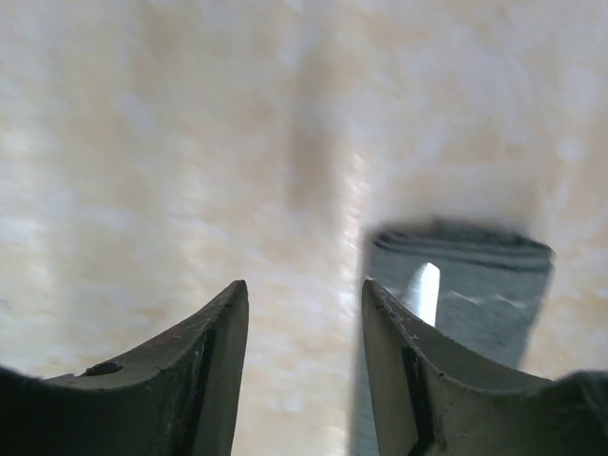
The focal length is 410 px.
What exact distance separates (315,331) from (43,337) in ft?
0.521

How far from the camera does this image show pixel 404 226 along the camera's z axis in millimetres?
227

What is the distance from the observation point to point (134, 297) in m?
0.235

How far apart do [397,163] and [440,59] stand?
5.6 centimetres

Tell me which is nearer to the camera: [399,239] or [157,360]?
[157,360]

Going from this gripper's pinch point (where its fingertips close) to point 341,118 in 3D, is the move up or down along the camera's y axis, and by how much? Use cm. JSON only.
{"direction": "up", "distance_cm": 7.8}

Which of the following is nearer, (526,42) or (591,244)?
(526,42)

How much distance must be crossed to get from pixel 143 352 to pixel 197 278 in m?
0.152

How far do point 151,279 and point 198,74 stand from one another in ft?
0.372

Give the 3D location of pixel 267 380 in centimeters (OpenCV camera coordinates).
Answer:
(-2.2, 9.4, 25.3)

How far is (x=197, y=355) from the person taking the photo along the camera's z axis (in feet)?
0.270

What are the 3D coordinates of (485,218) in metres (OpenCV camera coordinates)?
(0.102, -0.005, 0.227)

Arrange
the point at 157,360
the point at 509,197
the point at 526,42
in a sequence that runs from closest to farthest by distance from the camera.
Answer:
the point at 157,360, the point at 526,42, the point at 509,197

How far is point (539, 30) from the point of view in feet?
0.658

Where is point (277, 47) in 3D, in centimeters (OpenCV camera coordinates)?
(-1.3, -8.7, 20.0)

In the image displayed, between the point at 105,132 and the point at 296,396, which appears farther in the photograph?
the point at 296,396

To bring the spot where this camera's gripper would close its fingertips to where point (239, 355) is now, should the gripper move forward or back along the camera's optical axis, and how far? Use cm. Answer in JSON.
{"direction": "back", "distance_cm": 2.1}

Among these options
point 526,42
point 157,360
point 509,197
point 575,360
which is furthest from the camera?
point 575,360

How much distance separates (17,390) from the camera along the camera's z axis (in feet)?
0.121

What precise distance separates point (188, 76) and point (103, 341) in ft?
0.520

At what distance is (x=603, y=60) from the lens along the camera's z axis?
0.205m

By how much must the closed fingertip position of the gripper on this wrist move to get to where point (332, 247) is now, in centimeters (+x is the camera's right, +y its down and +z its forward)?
(1.5, -1.1, 8.1)

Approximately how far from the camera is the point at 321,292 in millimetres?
237

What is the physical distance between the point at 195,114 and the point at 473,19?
14.6 centimetres

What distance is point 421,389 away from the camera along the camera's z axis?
0.069 meters

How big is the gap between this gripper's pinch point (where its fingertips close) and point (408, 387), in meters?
0.074

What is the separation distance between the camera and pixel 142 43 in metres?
0.198
